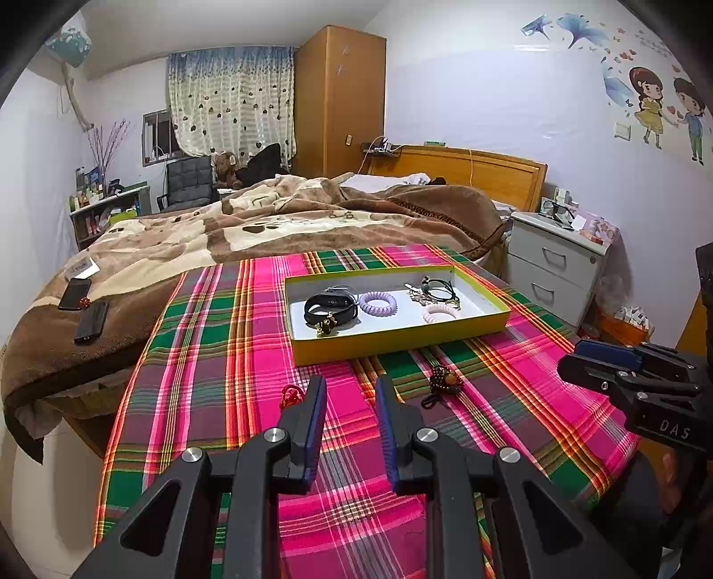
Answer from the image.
Operator: Does the spot at pixel (555, 342) lie farther from the camera than the spot at pixel (458, 132)? Answer yes or no.
Robot: No.
Operator: Does the spot at pixel (554, 283) lie farther from the camera than the spot at pixel (317, 267)? Answer yes or no.
Robot: Yes.
Operator: Does the spot at pixel (328, 301) lie farther from the camera than the spot at pixel (173, 139)? Answer yes or no.
Robot: No.
Operator: So how far away from us is the spot at pixel (530, 381) in this picture? A rough figure will do.
Robot: The depth is 25 cm.
Operator: Compute the norm of the vector from the spot at pixel (530, 381) to the spot at pixel (328, 301). A rough figure will do.
Robot: Looks like 27 cm.
